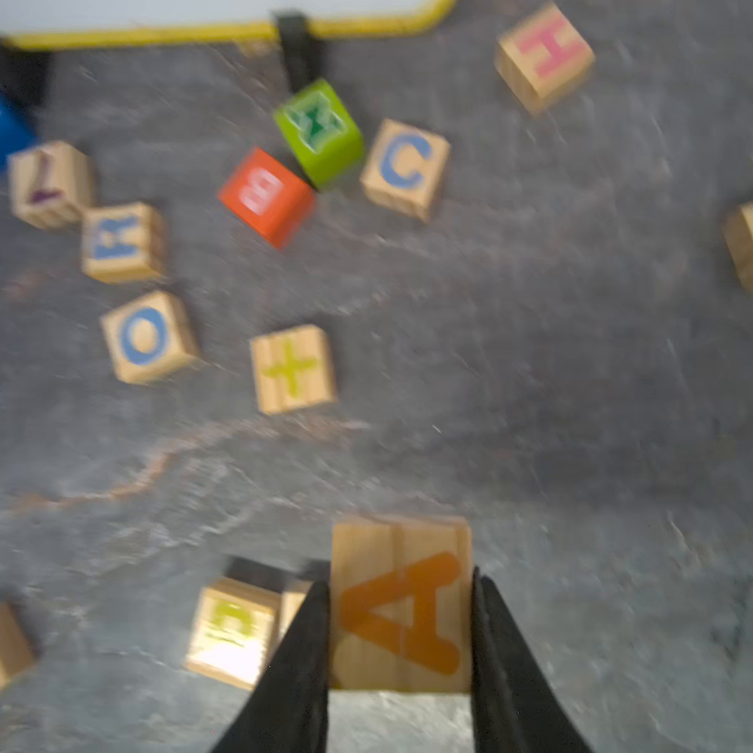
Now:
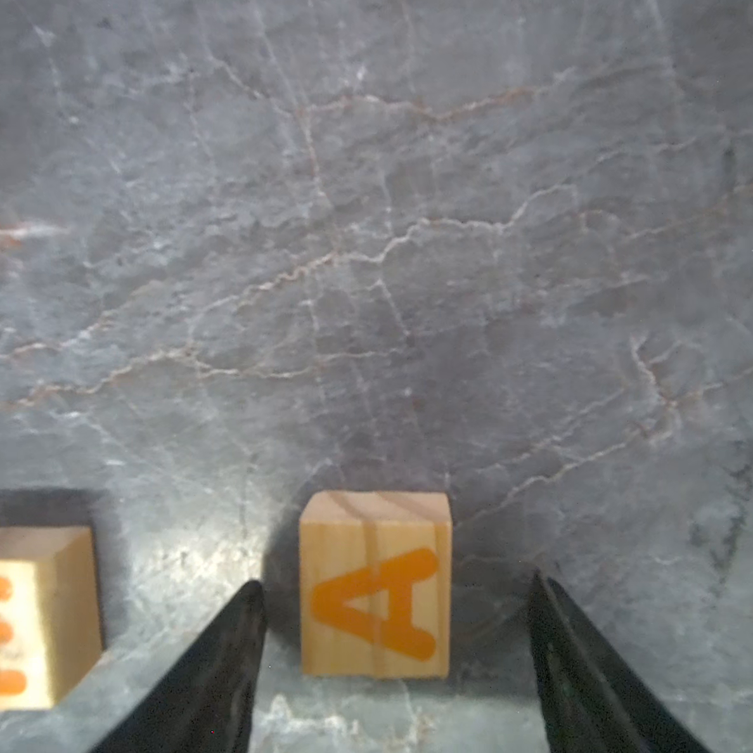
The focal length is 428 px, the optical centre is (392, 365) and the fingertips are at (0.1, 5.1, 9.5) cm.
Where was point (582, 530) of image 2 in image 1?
[645, 623]
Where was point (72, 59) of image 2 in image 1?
[388, 348]
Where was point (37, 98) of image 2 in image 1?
[369, 364]
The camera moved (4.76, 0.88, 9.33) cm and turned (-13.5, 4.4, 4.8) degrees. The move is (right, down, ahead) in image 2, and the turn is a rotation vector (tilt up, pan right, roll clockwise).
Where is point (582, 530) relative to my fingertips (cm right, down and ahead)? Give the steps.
In image 1: (645, 623)
Lens distortion: small, but non-square pixels can throw off triangulation
Depth: about 9.5 cm
Right of the camera: about 4.2 cm
Down from the camera: about 3.4 cm
From the fingertips = (right, down, depth) - fingertips = (4.2, 3.4, 9.5) - (0.1, 5.1, 9.5) = (4.1, -1.7, 0.0) cm
Between the fingers? maybe
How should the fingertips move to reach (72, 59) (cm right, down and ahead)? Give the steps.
In image 1: (388, 348)
Lens distortion: small
Corrected for the turn = (388, 348) rotated by (13.5, -4.4, -4.8) degrees = (348, 246)
Shift in x = 348 - 72 = 276 px
Pixels from centre = 348 - 392 = -44 px
Depth = (focal length * move right - pixels from centre * move ahead) / shift = (428 * 4.76 - (-44) * 9.33) / 276 = (2037.28 - (-410.52)) / 276 = 2447.8 / 276 = 8.9 cm
Right of the camera: about -6.7 cm
Down from the camera: about -6.0 cm
From the fingertips = (right, down, depth) - fingertips = (-6.7, -6.0, 8.9) - (0.1, 5.1, 9.5) = (-6.8, -11.1, -0.6) cm
Between the fingers? no
